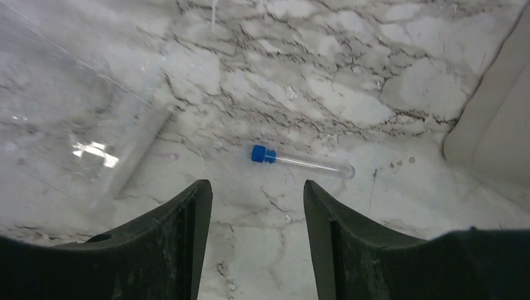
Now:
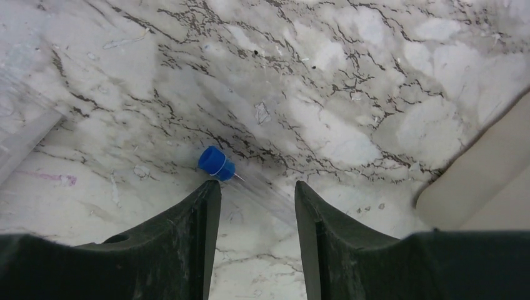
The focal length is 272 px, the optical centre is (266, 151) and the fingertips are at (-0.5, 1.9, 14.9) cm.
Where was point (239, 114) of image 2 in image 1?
[275, 95]
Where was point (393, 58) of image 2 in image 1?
[375, 37]
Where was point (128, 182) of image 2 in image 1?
[210, 155]
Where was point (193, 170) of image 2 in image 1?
[251, 141]
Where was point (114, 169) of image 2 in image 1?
[201, 145]
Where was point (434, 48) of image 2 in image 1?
[405, 24]
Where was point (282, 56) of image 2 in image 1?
[295, 52]
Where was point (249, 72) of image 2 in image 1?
[276, 66]
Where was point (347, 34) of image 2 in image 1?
[336, 29]
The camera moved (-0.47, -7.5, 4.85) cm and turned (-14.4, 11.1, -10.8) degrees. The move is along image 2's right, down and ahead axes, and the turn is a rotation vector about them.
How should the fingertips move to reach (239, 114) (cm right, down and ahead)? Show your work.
In image 1: (275, 95)
Lens distortion: small
Corrected for the turn = (275, 95) rotated by (14.4, -11.1, 10.8) degrees = (239, 15)
Parallax in y = 15 − 114 = -99 px
Pixels from centre = 15 − 151 = -136 px
Depth = (focal length × move down − pixels from centre × move ahead) ÷ parallax = (272 × (-7.5) − (-136) × 4.85) ÷ (-99) = (-2040 − (-659.6)) ÷ (-99) = -1380.4 ÷ (-99) = 13.9 cm
Right of the camera = (x − centre x) × depth ÷ focal length = (239 − 266) × 13.9 ÷ 272 = -1.4 cm
Down from the camera = (y − centre y) × depth ÷ focal length = (114 − 151) × 13.9 ÷ 272 = -1.9 cm
From the fingertips = (right, down, depth) − fingertips = (-1.4, -1.9, 13.9) − (-0.5, 1.9, 14.9) = (-0.9, -3.8, -1.0) cm
Would closing now pinch that exact spot? no
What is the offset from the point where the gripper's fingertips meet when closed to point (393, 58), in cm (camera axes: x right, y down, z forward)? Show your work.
In image 1: (375, 37)
Lens distortion: small
Corrected for the turn = (375, 37) rotated by (14.4, -11.1, 10.8) degrees = (355, -22)
Parallax in y = -22 − 58 = -80 px
Pixels from centre = -22 − 151 = -173 px
Depth = (focal length × move down − pixels from centre × move ahead) ÷ parallax = (272 × (-7.5) − (-173) × 4.85) ÷ (-80) = (-2040 − (-839.05)) ÷ (-80) = -1200.95 ÷ (-80) = 15.0 cm
Right of the camera = (x − centre x) × depth ÷ focal length = (393 − 266) × 15.0 ÷ 272 = 7.0 cm
Down from the camera = (y − centre y) × depth ÷ focal length = (58 − 151) × 15.0 ÷ 272 = -5.1 cm
From the fingertips = (right, down, depth) − fingertips = (7.0, -5.1, 15.0) − (-0.5, 1.9, 14.9) = (7.5, -7.0, 0.1) cm
Would closing now pinch that exact spot? no
